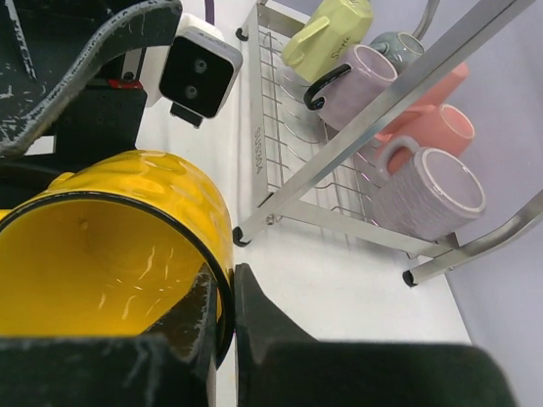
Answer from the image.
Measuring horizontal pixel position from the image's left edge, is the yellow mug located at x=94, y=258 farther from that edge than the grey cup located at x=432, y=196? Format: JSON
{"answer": "no"}
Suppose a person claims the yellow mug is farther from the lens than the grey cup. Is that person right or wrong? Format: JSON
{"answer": "wrong"}
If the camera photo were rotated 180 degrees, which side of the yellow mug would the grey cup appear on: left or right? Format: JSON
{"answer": "left"}
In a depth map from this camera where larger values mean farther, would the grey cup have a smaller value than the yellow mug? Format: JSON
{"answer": "no"}
